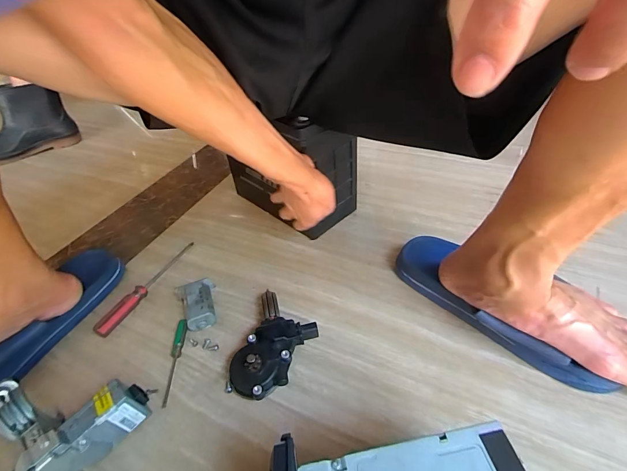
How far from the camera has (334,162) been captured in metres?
0.52

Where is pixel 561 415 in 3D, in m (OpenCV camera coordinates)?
(0.254, 0.184, 0.348)

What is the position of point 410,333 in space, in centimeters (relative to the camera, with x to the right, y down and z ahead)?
(12.6, 12.7, 43.8)

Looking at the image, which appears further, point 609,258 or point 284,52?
point 609,258

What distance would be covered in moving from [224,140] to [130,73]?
0.10 metres

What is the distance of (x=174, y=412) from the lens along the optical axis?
38.2 cm

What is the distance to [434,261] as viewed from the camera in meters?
0.48

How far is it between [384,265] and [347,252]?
0.07 meters

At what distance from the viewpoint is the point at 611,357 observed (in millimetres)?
336

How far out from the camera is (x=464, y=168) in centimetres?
70.2

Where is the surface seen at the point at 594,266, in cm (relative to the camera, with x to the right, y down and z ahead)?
(41.0, 4.5, 49.5)

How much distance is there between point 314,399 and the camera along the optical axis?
0.38m

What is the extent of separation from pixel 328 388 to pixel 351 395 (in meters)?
0.03

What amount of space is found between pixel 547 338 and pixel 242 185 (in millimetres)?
552

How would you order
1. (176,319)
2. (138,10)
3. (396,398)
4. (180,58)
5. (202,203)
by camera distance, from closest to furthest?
(138,10) < (180,58) < (396,398) < (176,319) < (202,203)

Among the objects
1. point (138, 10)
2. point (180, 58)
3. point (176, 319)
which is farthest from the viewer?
point (176, 319)

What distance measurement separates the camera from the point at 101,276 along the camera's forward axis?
517 mm

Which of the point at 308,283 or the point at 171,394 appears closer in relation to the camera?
the point at 171,394

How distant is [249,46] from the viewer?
331 millimetres

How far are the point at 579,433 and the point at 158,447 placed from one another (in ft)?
1.39

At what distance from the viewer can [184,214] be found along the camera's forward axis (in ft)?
2.20

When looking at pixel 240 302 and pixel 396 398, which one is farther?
pixel 240 302

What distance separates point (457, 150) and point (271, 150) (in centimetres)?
19.9
